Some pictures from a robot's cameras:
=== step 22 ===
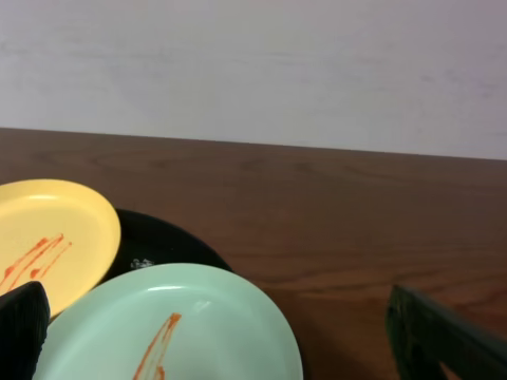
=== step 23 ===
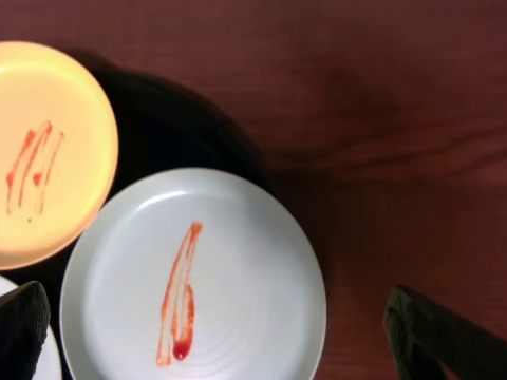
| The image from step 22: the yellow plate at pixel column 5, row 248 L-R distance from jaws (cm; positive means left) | 20.2 |
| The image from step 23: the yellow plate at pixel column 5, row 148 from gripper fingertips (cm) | 27.2 |
